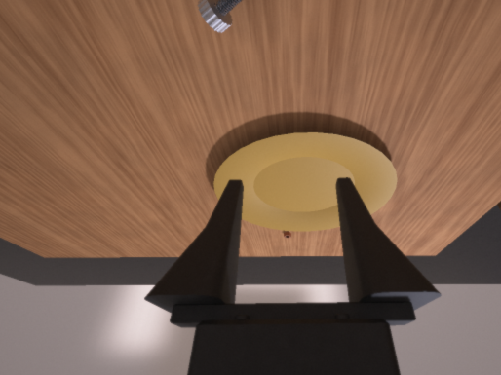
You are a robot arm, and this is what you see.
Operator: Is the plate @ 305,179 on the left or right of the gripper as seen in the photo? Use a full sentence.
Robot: Horizontally, the plate @ 305,179 is offset from the gripper to the right.
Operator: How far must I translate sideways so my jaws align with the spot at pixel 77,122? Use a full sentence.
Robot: The left-right offset of the spot at pixel 77,122 with respect to the end effector is 223 mm to the left.
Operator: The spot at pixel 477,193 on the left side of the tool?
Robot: no
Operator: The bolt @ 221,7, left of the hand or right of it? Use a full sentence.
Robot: Compared with the jaws, the bolt @ 221,7 is off to the left.
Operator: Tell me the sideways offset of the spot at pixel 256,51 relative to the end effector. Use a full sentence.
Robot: For the fingers to line up with the spot at pixel 256,51, the hand should shift 25 mm to the left.
